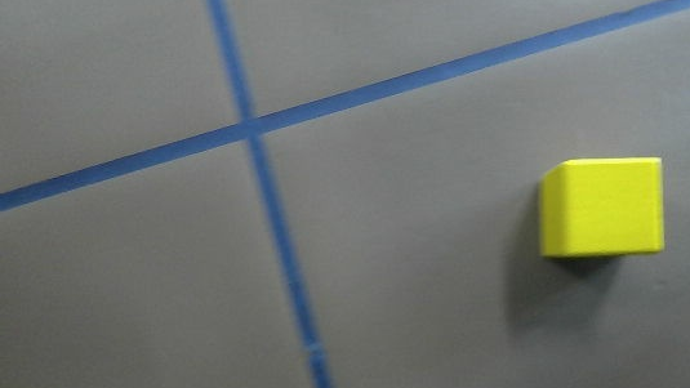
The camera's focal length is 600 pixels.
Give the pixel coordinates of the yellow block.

column 602, row 208

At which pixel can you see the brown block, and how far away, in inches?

I can't spot any brown block.

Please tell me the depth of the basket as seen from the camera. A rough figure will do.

I don't see any basket in this image.

